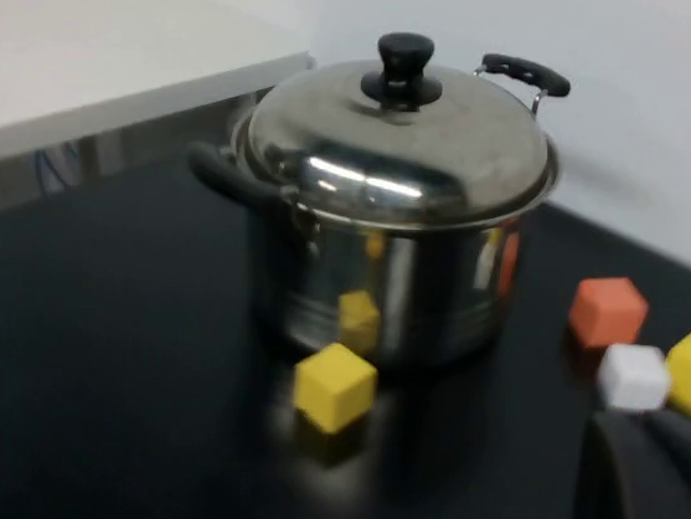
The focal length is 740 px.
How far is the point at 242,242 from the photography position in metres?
0.573

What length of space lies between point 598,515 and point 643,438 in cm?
1.3

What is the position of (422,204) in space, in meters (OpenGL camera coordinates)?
(0.042, 0.030, -0.411)

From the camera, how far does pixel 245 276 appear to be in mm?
543

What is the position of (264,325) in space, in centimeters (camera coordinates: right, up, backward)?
(-5.4, -4.5, -50.2)

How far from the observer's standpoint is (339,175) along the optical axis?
0.420 metres

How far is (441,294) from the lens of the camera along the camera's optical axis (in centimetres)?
44.4

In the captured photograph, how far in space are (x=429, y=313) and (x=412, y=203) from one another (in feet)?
0.251

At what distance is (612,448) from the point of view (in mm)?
102

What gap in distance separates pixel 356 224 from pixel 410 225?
0.029 m

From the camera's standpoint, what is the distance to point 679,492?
91 mm

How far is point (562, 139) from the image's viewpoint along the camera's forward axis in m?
0.658

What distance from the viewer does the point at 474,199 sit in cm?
41.8

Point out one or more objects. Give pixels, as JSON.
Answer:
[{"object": "pot", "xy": [390, 286]}]
